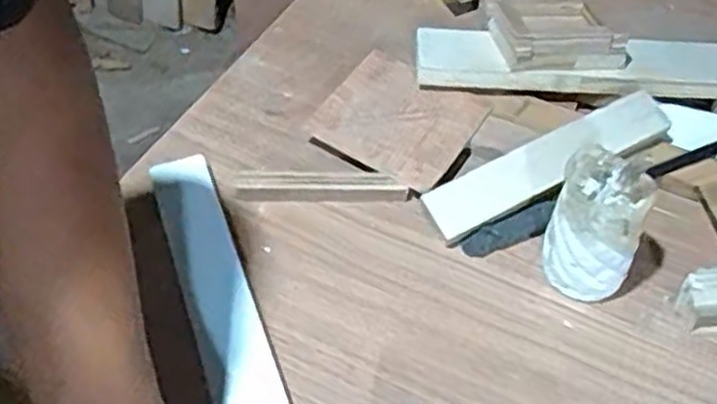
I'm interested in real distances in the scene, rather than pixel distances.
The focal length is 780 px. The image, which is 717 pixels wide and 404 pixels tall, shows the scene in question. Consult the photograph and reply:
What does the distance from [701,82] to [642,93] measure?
6.2 cm

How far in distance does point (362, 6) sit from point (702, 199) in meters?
0.39

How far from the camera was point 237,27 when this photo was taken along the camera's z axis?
189.2cm

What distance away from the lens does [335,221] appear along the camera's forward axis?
0.64 metres

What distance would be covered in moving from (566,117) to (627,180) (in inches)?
6.48

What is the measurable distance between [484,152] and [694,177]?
175mm

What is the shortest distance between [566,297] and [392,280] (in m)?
0.13

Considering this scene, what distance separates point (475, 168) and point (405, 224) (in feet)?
0.24

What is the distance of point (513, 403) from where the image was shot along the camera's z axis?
1.769 feet

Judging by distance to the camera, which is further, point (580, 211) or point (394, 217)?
point (394, 217)

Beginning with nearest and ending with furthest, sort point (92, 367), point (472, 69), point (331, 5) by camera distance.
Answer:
point (92, 367)
point (472, 69)
point (331, 5)

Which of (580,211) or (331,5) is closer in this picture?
(580,211)

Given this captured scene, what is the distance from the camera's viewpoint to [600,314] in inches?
22.78

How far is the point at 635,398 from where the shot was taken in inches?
21.30

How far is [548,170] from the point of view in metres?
0.63

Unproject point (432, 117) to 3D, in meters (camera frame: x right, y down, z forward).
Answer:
(0.065, -0.075, 0.681)

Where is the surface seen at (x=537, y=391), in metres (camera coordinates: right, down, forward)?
(0.124, 0.130, 0.543)

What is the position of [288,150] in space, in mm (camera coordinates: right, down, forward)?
(-61, -46, 688)

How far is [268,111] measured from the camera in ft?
2.35

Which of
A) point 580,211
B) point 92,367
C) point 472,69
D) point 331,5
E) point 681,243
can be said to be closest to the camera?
point 92,367

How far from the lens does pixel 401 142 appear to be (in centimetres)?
66.4

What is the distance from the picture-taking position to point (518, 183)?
626 millimetres

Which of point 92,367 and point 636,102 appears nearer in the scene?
point 92,367
